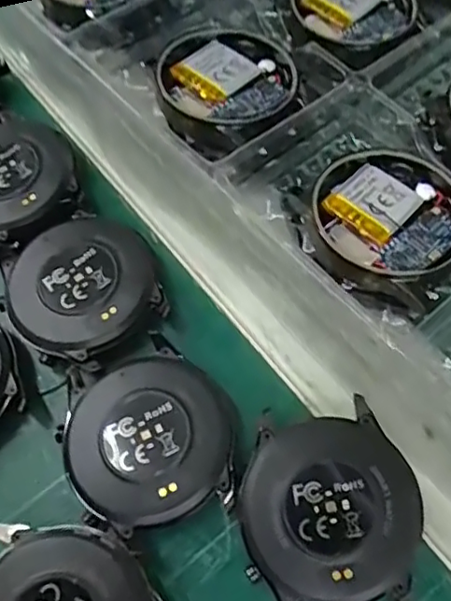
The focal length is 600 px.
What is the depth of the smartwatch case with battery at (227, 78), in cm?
19.8
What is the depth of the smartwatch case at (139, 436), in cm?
16.3
